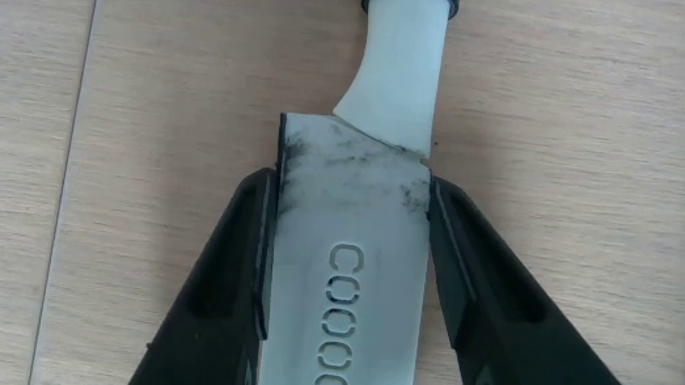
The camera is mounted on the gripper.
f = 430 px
Checking: how far is the knife seen at column 397, row 72 from my camera right now? Reply in plain English. -> Around 12.4 centimeters.
Checking: how far is the spot at column 630, row 165 from my camera right now? Reply in plain English. -> Around 14.9 centimeters.
Checking: how far is the spot at column 472, row 371 from my camera right now? Reply in plain English. -> Around 8.8 centimeters.
Checking: how far is the spot at column 392, row 286 from my camera right now? Reply in plain English. -> Around 11.9 centimeters.
Checking: how far is the spot at column 500, row 1 from my camera right now? Reply in plain English. -> Around 14.6 centimeters.
